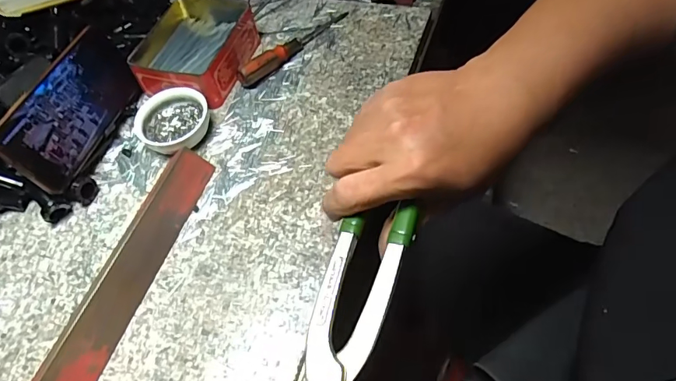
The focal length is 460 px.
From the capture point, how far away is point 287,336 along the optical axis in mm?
338

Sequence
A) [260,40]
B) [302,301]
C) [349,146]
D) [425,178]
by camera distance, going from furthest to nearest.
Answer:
[260,40] > [302,301] > [349,146] > [425,178]

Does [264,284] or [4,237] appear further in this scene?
[4,237]

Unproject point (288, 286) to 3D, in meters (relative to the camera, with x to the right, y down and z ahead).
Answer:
(-0.039, 0.073, 0.357)

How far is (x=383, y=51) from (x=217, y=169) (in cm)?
21.7

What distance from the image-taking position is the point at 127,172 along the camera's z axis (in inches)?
17.17

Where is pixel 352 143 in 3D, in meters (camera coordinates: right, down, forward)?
(0.008, -0.028, 0.272)

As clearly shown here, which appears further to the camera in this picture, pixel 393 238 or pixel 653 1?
pixel 653 1

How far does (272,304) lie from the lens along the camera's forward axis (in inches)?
13.83

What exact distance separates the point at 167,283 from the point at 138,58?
0.259 m

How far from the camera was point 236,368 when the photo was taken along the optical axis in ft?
1.077

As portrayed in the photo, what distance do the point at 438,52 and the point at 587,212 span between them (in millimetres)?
770

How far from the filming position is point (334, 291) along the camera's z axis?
24.4 cm

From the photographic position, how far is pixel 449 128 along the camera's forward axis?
253mm

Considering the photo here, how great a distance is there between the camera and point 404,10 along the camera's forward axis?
52.6 centimetres

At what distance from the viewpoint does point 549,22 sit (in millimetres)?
298

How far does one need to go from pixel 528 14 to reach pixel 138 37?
15.98 inches

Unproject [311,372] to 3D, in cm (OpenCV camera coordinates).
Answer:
(-1.3, 8.5, 22.2)

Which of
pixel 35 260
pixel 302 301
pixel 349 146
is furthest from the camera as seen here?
pixel 35 260

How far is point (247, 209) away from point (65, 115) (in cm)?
19.8

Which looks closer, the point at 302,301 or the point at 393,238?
the point at 393,238

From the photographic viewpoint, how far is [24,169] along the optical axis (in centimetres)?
37.6

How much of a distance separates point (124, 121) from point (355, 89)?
0.818 feet
